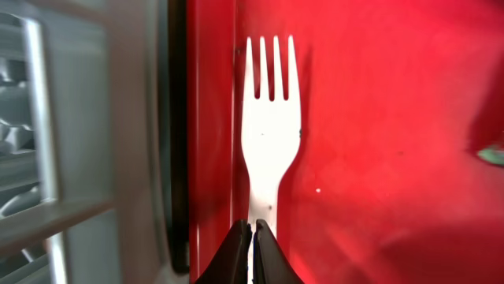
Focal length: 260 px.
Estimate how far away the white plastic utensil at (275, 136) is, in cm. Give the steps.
True size ≈ 2.4 cm
Opposite edges: (242, 136), (300, 136)
Size in the image = 300 - 242 = 58 px
Depth = focal length · true size / size in the image = 260 · 2.4 / 58 = 10.8 cm
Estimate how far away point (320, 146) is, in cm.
10.6
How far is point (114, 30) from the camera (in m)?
0.07
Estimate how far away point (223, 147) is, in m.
0.11
